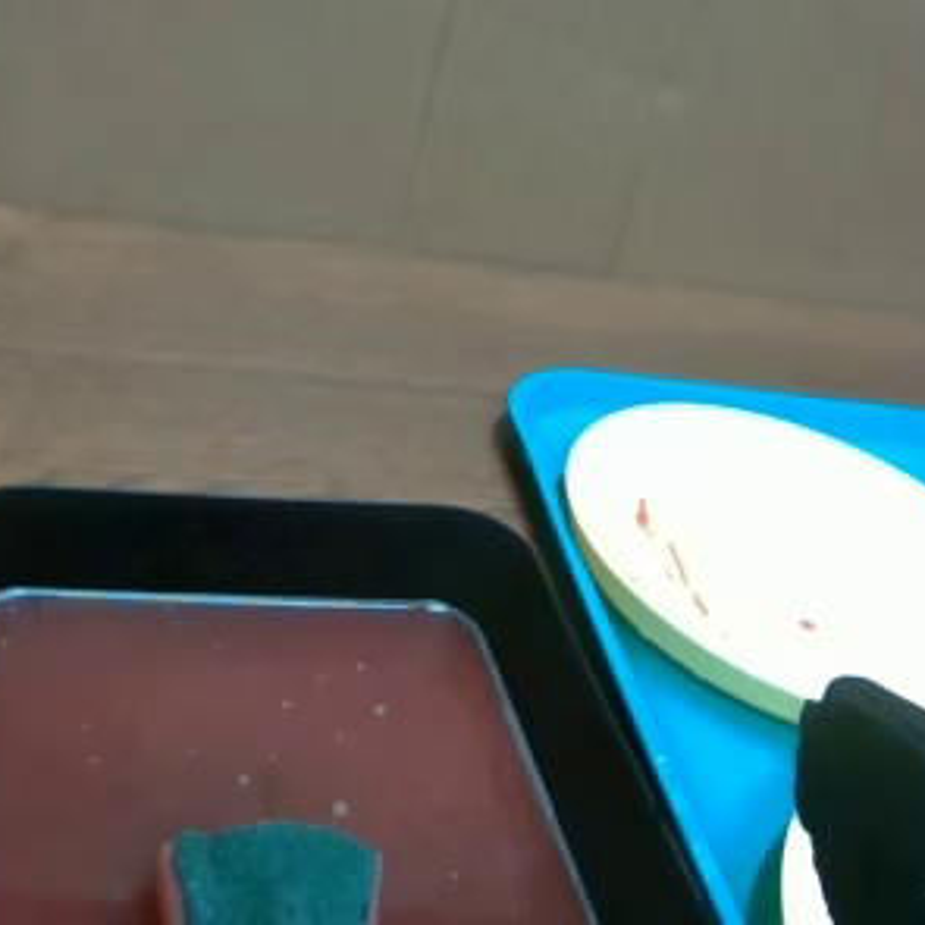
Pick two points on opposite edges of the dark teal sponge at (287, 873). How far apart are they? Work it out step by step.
Actual size ~ 4.9 cm
Endpoints: (164, 873), (377, 873)
Size in the image = 377 - 164 = 213 px
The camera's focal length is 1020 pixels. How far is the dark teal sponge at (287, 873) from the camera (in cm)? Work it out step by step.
Depth = focal length * actual size / size in the image = 1020 * 4.9 / 213 = 23.5 cm
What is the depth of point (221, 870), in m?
0.23
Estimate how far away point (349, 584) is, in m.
0.35
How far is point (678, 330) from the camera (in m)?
0.61
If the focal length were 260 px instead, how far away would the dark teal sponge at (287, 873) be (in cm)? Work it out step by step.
Depth = focal length * actual size / size in the image = 260 * 4.9 / 213 = 6.0 cm
